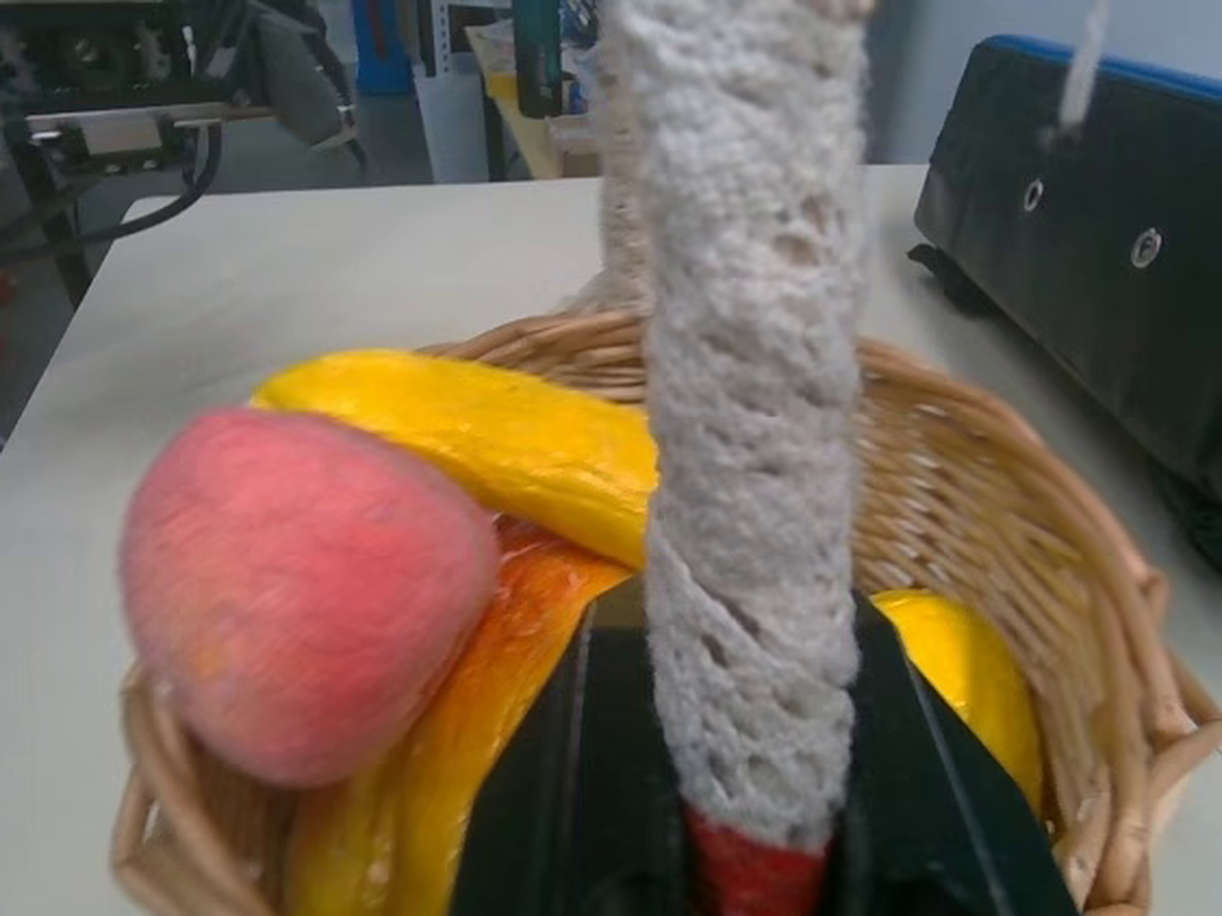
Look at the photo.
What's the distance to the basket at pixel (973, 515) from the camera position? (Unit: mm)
221mm
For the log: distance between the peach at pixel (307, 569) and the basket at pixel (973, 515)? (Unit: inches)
6.5in
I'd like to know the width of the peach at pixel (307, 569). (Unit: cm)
5.2cm
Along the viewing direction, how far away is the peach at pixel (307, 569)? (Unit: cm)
12.0cm
